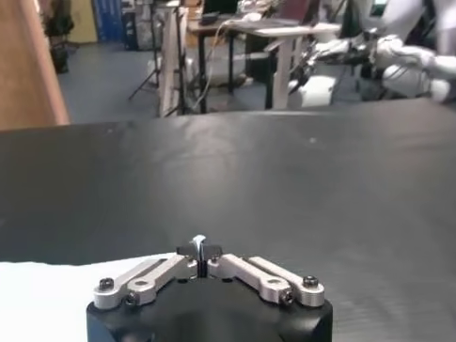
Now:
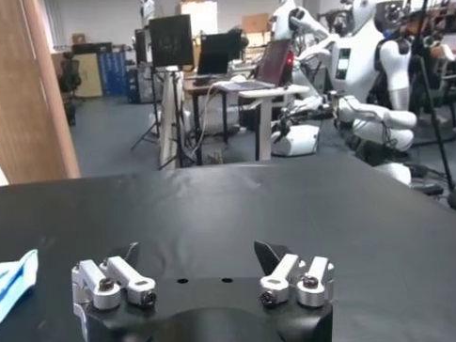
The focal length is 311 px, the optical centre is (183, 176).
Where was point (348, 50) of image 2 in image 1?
out of view
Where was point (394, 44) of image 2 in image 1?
out of view
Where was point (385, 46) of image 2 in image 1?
out of view
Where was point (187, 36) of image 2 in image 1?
out of view
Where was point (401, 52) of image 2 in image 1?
out of view
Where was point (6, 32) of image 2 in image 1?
out of view
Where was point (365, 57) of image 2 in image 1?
out of view
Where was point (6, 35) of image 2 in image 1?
out of view
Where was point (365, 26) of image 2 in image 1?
out of view
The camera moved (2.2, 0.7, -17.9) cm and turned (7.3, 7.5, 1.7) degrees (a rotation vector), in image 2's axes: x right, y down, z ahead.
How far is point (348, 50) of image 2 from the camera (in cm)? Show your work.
In image 1: out of view, so can't triangulate
Depth ≈ 201.5 cm
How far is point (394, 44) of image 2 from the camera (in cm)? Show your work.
In image 1: out of view, so can't triangulate
Depth ≈ 179.7 cm
